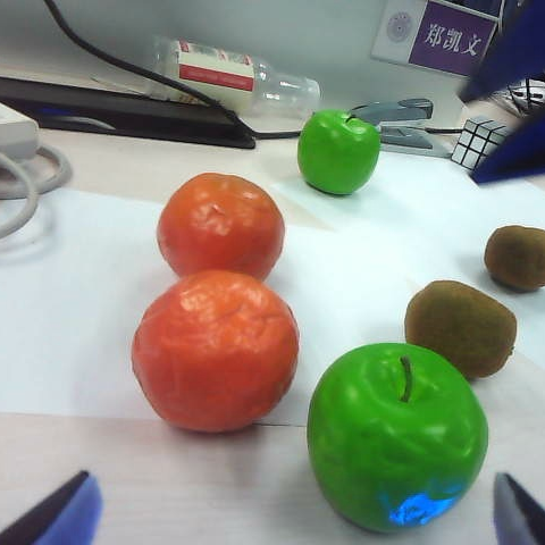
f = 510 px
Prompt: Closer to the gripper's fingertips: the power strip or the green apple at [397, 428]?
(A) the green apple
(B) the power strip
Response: (A) the green apple

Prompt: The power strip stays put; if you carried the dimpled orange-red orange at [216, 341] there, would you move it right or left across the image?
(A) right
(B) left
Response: (B) left

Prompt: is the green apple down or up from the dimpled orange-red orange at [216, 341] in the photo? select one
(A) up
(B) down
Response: (B) down

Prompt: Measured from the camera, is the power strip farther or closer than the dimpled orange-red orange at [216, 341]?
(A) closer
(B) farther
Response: (B) farther

